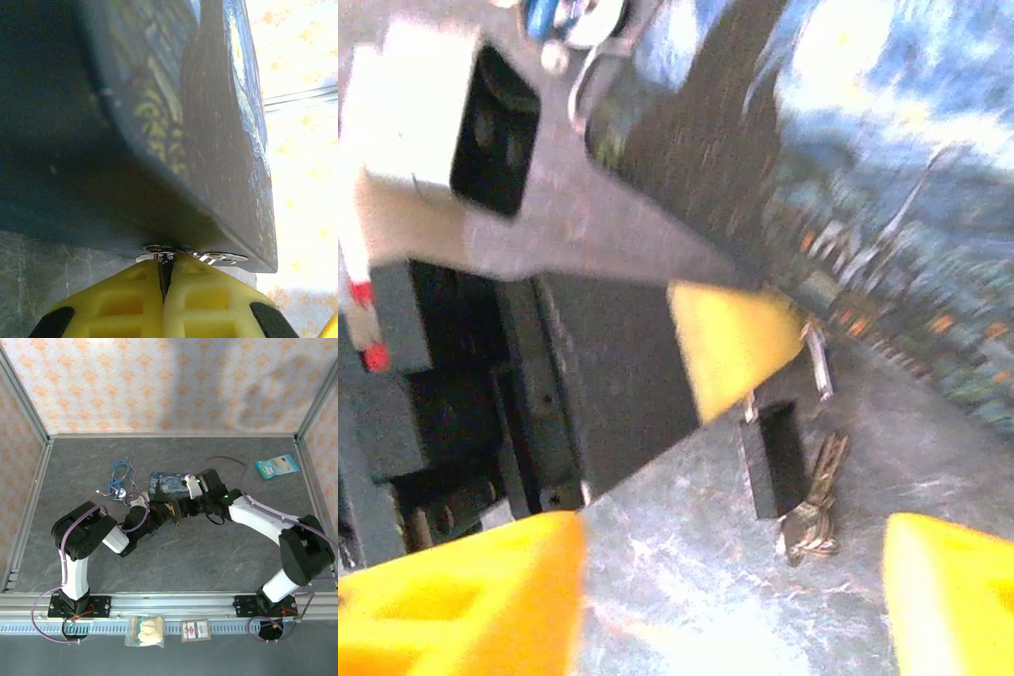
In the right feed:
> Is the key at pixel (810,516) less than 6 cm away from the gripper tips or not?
No
